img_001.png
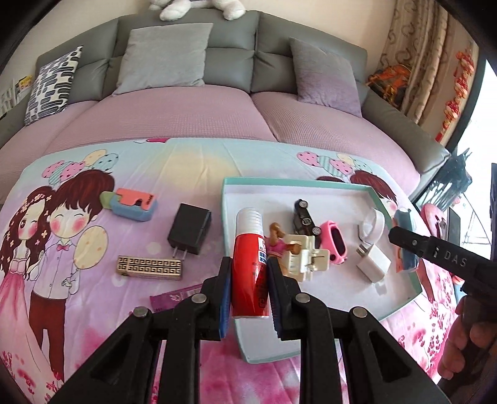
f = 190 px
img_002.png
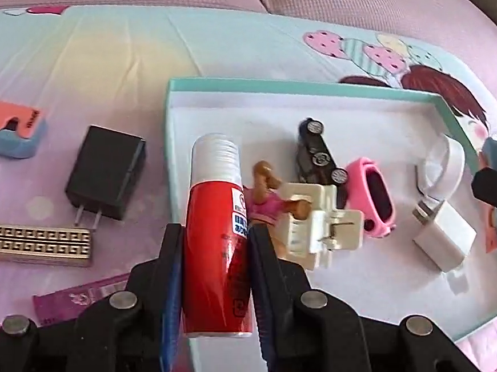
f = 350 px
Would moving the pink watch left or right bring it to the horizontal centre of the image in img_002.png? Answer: left
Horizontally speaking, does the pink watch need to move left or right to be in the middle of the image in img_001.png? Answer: left
